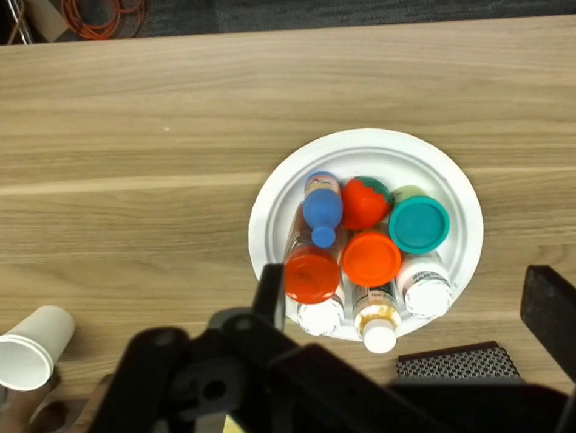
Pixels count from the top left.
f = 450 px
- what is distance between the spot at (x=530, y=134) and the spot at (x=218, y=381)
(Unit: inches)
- 14.7 inches
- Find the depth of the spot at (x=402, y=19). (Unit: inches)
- 54.4 inches
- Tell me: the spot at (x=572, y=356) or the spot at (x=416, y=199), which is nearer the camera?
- the spot at (x=572, y=356)
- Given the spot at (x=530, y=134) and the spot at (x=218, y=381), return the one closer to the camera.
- the spot at (x=218, y=381)
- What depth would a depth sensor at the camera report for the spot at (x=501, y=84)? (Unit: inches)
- 14.6 inches
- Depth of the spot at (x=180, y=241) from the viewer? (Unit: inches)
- 17.8 inches
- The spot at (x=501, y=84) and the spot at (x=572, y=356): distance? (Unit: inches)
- 12.1 inches
